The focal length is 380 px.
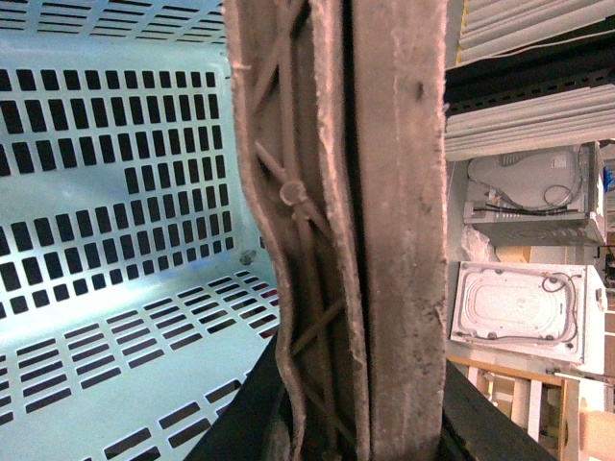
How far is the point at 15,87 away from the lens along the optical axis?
0.242m

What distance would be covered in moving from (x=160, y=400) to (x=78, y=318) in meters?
0.122

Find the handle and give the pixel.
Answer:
[384,241]

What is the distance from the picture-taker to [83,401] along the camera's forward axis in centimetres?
23.0

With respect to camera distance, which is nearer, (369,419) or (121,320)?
(369,419)

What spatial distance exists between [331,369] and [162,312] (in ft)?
0.893

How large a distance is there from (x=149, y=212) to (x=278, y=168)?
0.274 m

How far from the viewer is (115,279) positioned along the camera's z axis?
0.315 m

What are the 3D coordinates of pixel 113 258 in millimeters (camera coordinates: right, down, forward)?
(-157, 19, 310)

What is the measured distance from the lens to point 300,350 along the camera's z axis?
0.072 meters

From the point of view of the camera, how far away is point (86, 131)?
0.895ft

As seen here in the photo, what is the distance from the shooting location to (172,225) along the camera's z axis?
0.332m

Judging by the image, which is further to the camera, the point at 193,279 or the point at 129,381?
the point at 193,279

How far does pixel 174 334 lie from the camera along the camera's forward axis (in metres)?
0.284

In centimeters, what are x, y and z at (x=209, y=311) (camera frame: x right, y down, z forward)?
(-7.9, 6.2, 31.0)

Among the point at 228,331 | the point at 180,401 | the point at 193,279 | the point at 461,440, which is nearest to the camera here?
the point at 461,440

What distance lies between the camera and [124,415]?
0.722 ft

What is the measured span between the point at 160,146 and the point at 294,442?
28.7 cm
